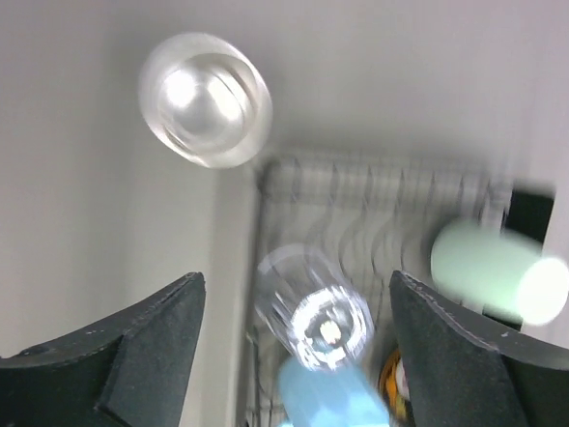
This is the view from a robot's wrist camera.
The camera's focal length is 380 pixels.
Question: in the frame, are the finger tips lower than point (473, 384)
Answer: no

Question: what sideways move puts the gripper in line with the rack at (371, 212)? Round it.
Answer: 7cm right

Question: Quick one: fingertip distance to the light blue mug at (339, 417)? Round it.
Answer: 19cm

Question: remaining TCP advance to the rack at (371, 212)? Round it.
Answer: 18cm

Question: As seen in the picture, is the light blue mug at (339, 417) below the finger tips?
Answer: yes

